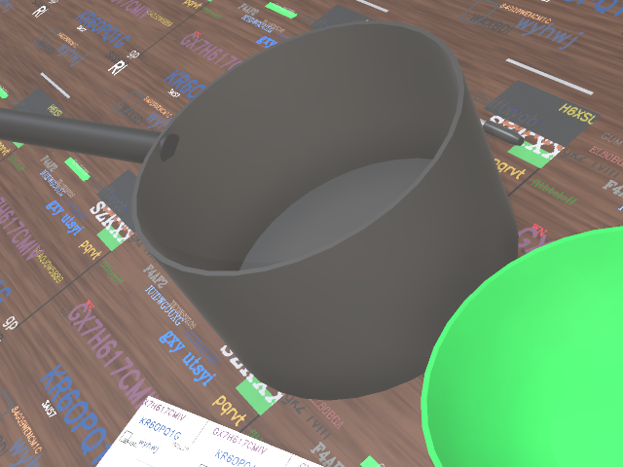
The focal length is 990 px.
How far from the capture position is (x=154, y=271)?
70.9cm

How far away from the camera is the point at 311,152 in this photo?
67.3 centimetres

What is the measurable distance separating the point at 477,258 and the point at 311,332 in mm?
98

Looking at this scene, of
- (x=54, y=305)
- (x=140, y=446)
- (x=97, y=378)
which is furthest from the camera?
(x=54, y=305)

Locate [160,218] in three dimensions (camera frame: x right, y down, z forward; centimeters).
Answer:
(-9.0, -0.9, 58.9)

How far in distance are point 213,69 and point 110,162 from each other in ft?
0.406

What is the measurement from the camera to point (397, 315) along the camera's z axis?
0.512 meters

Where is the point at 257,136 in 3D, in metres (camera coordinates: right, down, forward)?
(-0.035, -0.064, 0.652)

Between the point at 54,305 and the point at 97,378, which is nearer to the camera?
the point at 97,378

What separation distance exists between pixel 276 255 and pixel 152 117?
25.7 centimetres

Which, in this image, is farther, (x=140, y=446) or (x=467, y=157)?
(x=140, y=446)

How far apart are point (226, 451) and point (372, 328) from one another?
10.9 cm

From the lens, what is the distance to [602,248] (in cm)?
49.7

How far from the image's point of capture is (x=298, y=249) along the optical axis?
2.145ft

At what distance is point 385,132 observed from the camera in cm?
66.0

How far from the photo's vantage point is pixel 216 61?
0.878 metres

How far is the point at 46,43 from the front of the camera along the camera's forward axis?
1.056 meters
